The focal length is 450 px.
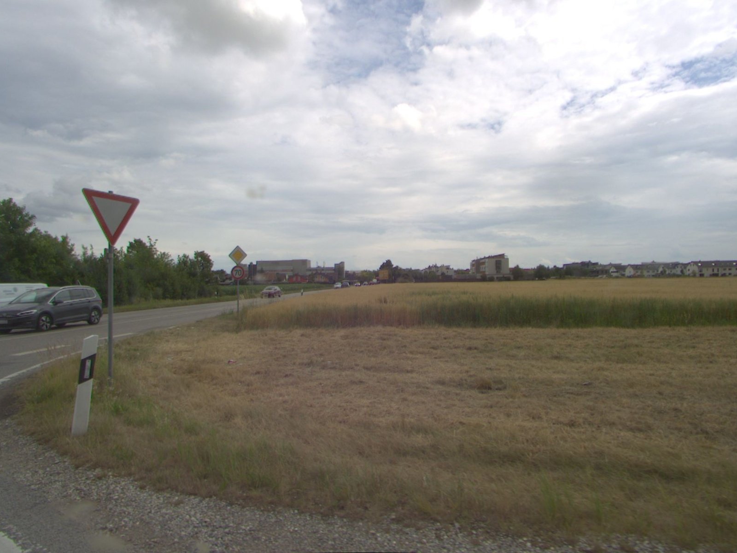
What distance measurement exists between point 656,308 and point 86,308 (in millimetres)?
22252

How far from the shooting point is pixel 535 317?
16078mm

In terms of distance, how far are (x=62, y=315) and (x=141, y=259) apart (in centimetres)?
3561

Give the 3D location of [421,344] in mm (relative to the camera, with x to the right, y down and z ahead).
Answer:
(1338, 1648, 11354)

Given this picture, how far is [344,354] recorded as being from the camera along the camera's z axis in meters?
9.61

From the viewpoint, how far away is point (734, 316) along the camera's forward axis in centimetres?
1518

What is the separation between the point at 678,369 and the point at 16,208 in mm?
40811

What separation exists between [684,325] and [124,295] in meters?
44.3

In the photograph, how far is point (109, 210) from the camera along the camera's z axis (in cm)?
650

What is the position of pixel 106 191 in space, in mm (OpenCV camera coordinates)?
(-3789, -1179, 6527)

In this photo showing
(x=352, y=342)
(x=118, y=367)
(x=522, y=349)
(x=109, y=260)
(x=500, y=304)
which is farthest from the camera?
(x=109, y=260)

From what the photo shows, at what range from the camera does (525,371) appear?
819 centimetres

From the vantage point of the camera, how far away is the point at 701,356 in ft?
31.7

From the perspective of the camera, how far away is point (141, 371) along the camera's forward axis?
307 inches

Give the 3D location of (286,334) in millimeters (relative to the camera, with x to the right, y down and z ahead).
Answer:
(-2444, 1656, 13368)

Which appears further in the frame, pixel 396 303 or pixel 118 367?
pixel 396 303

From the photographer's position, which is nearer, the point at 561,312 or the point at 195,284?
the point at 561,312

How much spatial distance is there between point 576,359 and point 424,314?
704 cm

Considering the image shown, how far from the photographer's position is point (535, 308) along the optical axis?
1627cm

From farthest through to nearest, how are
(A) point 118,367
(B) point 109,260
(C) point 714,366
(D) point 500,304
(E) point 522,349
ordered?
1. (B) point 109,260
2. (D) point 500,304
3. (E) point 522,349
4. (C) point 714,366
5. (A) point 118,367

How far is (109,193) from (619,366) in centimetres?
953

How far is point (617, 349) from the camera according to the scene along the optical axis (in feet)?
34.9

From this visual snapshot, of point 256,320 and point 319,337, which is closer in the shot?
point 319,337
